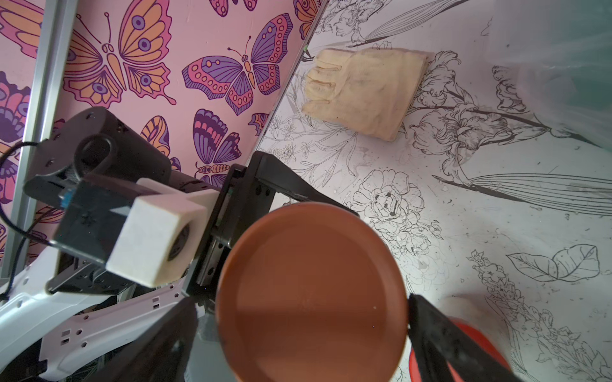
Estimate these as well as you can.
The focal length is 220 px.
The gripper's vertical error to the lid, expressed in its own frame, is 0.011 m up.
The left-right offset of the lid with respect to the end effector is 0.004 m to the right.
